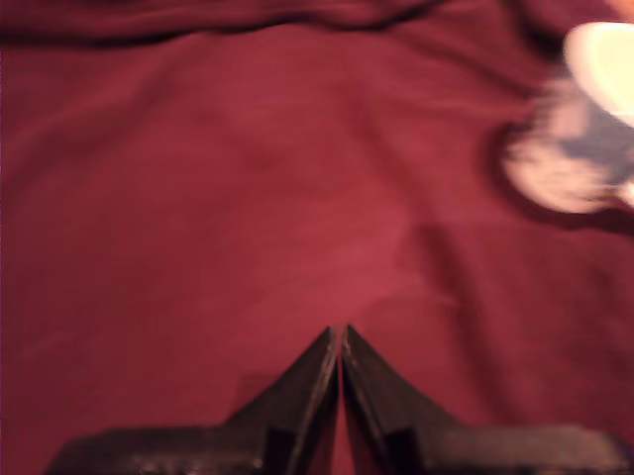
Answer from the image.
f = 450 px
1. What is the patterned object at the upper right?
A cup or mug
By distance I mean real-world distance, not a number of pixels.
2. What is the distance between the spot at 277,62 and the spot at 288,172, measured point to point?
91 millimetres
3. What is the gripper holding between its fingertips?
Nothing, the gripper is empty
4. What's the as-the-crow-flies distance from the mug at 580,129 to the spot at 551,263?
75 millimetres
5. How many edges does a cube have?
A cube has 12 edges.
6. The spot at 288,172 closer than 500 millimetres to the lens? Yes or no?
Yes
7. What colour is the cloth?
Dark red
